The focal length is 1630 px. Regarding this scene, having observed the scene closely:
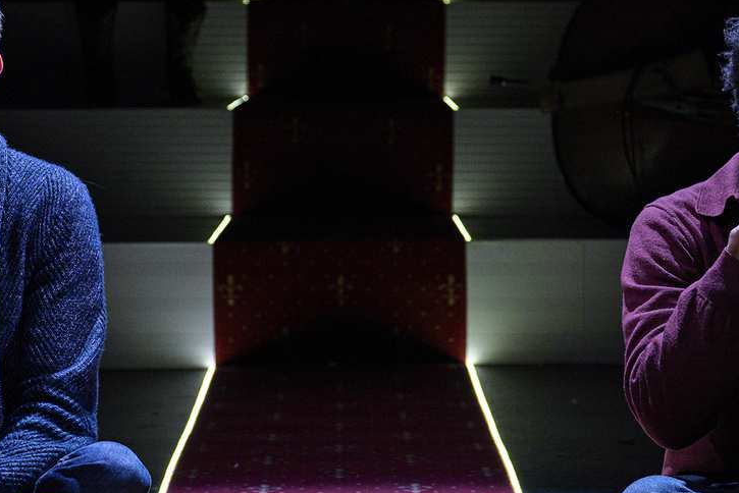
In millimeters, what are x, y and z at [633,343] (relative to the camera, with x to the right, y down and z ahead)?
(337, 124, 2082)

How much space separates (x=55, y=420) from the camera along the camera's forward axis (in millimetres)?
2196

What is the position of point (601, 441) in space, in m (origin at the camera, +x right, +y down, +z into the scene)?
(0.49, 0.41, 3.46)

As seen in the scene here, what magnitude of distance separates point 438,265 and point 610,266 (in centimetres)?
45

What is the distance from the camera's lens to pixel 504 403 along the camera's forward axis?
381 cm

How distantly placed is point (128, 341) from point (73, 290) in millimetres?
1992

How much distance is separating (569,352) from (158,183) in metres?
1.30

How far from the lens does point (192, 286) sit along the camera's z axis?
418 centimetres

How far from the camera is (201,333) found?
4211 mm

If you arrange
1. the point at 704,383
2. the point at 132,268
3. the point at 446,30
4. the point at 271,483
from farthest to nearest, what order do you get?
the point at 446,30, the point at 132,268, the point at 271,483, the point at 704,383

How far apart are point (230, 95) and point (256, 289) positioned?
109 centimetres

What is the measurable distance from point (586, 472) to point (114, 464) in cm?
136

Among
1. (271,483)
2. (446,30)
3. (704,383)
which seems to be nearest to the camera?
(704,383)

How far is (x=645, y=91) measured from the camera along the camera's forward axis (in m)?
4.18

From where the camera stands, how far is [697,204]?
2.13m

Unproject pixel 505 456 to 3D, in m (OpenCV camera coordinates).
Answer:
(0.28, 0.43, 3.33)

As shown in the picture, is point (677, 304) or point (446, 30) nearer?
point (677, 304)

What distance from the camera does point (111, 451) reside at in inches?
85.3

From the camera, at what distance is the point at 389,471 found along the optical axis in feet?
10.5

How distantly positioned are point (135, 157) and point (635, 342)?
280cm

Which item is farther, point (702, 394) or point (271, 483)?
point (271, 483)

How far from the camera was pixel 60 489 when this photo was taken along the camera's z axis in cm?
211

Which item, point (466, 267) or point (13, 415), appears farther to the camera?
point (466, 267)
